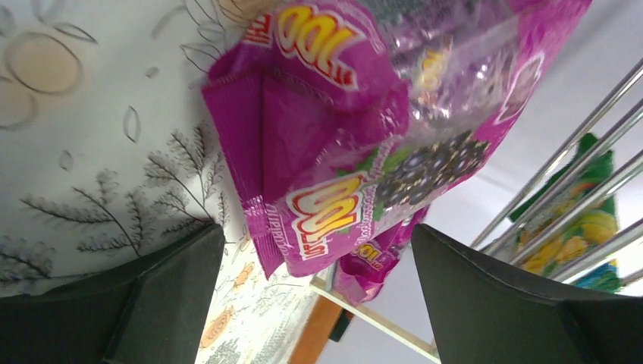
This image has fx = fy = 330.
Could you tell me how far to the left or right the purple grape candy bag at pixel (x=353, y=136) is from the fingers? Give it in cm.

Around 1.1 cm right.

